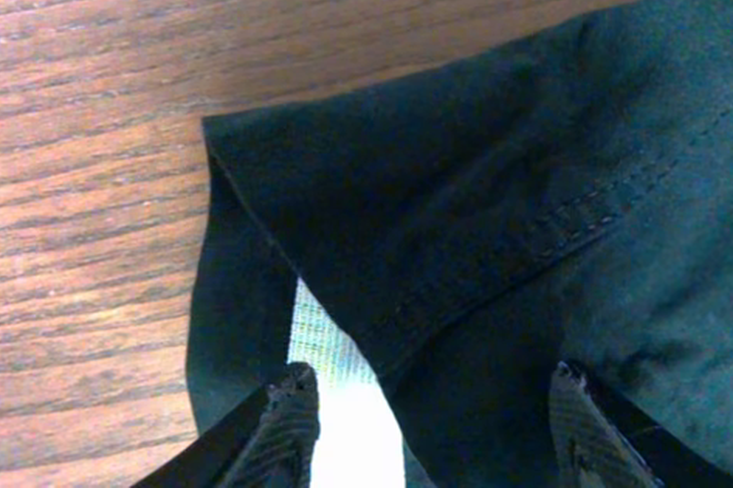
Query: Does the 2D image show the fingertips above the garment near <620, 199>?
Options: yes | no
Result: no
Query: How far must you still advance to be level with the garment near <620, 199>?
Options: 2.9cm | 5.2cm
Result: 2.9cm
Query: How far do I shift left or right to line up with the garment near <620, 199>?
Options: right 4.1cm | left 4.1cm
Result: right 4.1cm
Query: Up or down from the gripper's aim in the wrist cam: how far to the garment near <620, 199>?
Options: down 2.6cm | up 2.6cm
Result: up 2.6cm
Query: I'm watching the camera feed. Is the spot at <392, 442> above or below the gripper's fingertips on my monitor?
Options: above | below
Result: below
